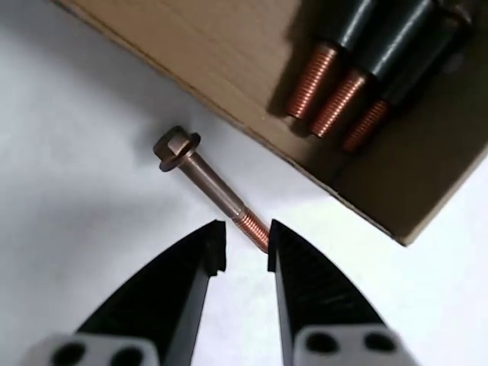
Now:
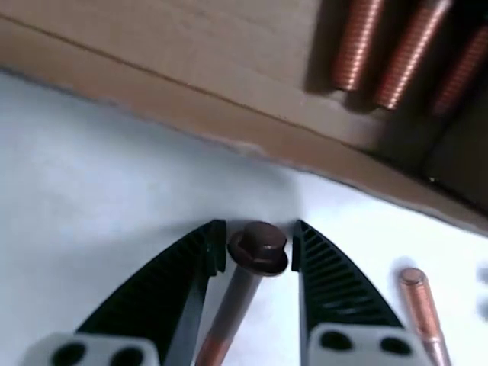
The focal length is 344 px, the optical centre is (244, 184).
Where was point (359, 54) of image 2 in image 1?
[307, 96]
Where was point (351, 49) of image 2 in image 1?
[303, 91]
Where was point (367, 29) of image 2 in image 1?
[314, 82]
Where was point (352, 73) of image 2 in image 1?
[301, 107]
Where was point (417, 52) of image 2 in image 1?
[341, 105]
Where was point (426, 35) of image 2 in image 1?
[348, 96]
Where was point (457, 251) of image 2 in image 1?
[342, 250]
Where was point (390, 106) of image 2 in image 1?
[318, 134]
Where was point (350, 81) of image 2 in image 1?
[298, 112]
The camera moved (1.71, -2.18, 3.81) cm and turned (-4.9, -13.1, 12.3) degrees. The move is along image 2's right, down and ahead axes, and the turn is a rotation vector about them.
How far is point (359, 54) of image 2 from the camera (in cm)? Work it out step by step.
Match in image 1: (307, 96)
Lens distortion: small
Without the rotation = (307, 96) rotated by (4.9, 13.1, -12.3) degrees = (370, 35)
Parallax in y = 35 − 54 = -19 px
Pixels from centre = 35 − 184 = -149 px
Depth = (focal length × move down − pixels from centre × move ahead) ÷ parallax = (344 × (-2.18) − (-149) × 3.81) ÷ (-19) = (-749.92 − (-567.69)) ÷ (-19) = -182.23 ÷ (-19) = 9.6 cm
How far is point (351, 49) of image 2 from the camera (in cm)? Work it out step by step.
Match in image 1: (303, 91)
Lens distortion: small
Without the rotation = (303, 91) rotated by (4.9, 13.1, -12.3) degrees = (364, 31)
Parallax in y = 31 − 49 = -18 px
Pixels from centre = 31 − 184 = -153 px
Depth = (focal length × move down − pixels from centre × move ahead) ÷ parallax = (344 × (-2.18) − (-153) × 3.81) ÷ (-18) = (-749.92 − (-582.93)) ÷ (-18) = -166.99 ÷ (-18) = 9.3 cm
